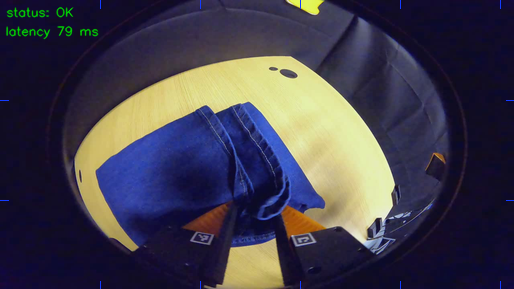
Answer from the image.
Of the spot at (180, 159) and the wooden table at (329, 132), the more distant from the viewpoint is the wooden table at (329, 132).
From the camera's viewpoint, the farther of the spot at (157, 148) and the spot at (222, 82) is the spot at (222, 82).
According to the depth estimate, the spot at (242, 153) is 16.5 centimetres from the camera.
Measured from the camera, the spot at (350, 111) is 30.3 centimetres away.
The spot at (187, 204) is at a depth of 13.0 centimetres.
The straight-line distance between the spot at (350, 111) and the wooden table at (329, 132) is 16.6 centimetres.
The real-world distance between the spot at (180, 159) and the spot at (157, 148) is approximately 4.5 centimetres.
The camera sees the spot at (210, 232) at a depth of 7.2 centimetres.
